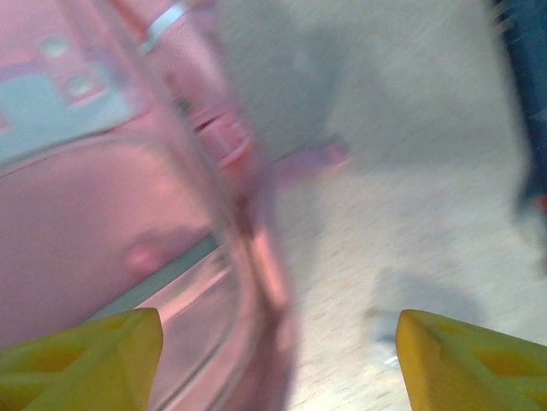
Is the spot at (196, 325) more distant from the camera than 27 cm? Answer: No
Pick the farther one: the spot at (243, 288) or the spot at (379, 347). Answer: The spot at (379, 347)
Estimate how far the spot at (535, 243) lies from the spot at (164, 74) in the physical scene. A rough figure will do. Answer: 47 cm
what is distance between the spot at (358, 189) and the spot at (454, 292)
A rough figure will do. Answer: 15 cm
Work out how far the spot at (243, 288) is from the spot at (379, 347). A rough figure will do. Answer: 16 cm
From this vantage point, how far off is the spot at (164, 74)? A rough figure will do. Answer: 25 cm
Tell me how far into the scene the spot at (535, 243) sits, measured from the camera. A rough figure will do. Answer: 42 cm
